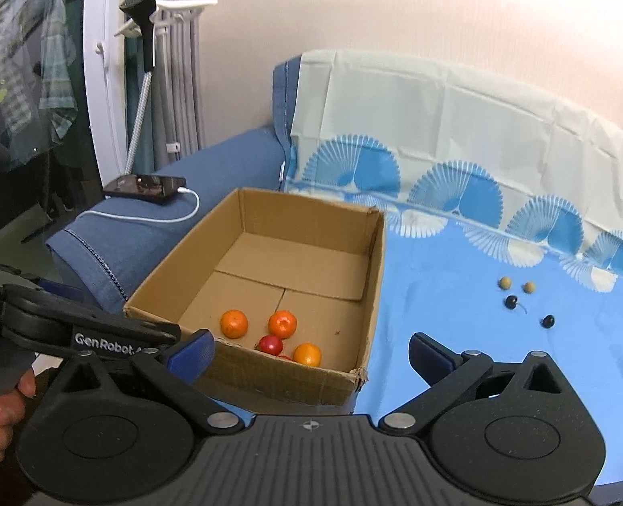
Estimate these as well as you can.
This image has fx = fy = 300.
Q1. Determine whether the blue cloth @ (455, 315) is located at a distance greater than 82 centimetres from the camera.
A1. No.

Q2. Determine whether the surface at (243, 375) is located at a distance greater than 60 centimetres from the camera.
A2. No.

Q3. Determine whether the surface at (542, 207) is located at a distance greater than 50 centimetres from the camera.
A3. Yes.

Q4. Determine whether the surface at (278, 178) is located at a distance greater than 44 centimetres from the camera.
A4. Yes.

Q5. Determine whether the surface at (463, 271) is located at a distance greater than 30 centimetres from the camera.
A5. Yes.

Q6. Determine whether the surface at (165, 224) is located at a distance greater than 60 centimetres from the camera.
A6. No.

